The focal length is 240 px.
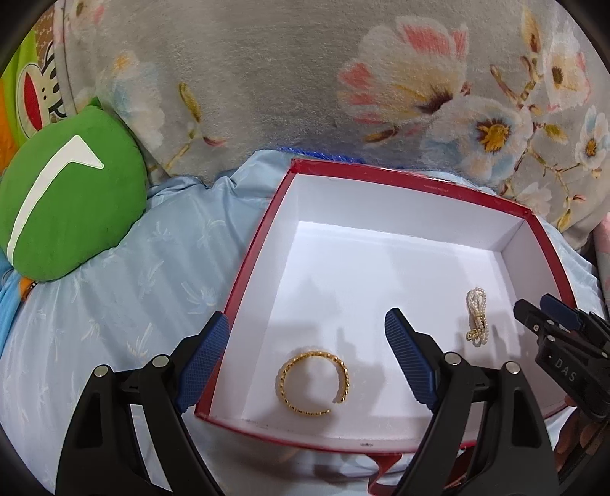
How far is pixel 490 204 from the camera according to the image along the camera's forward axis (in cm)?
21.8

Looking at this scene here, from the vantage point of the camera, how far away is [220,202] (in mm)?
312

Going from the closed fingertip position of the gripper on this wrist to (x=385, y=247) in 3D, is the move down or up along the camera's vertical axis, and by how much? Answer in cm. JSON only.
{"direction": "up", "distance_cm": 3.5}

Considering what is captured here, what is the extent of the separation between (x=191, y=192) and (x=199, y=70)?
0.651 feet

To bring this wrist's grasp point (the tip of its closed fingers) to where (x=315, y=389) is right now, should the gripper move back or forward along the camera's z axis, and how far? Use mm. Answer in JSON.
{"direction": "forward", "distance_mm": 39}

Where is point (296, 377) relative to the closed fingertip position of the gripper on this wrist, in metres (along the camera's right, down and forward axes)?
(-0.007, 0.074, 0.046)

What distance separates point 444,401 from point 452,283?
0.235 meters

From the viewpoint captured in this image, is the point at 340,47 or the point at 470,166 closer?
the point at 340,47

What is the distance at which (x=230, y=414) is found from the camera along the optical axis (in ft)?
0.418

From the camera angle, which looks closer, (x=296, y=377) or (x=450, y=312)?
(x=296, y=377)

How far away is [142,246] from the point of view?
26.9 cm

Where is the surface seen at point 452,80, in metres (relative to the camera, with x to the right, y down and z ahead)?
(0.198, -0.225, 0.208)

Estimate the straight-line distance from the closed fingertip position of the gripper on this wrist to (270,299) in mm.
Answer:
91

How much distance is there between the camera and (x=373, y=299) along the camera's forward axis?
9.15 inches

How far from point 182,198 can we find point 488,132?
50.7 centimetres

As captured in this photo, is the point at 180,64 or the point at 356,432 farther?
the point at 180,64

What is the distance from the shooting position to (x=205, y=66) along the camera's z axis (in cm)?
22.7

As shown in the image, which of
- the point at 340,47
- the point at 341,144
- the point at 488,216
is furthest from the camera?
the point at 341,144

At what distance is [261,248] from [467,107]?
0.345 meters

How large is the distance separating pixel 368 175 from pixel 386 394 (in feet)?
0.710

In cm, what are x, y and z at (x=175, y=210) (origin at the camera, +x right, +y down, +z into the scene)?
(-20.0, -5.8, 32.1)

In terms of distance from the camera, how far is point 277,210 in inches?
7.95

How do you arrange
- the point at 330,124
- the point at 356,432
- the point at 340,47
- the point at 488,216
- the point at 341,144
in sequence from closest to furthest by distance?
the point at 356,432, the point at 340,47, the point at 488,216, the point at 330,124, the point at 341,144

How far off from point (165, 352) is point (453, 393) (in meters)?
0.232

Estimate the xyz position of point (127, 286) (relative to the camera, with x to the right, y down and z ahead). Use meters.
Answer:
(-0.222, 0.049, 0.230)

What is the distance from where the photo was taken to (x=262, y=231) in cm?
17.7

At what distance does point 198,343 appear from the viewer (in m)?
0.081
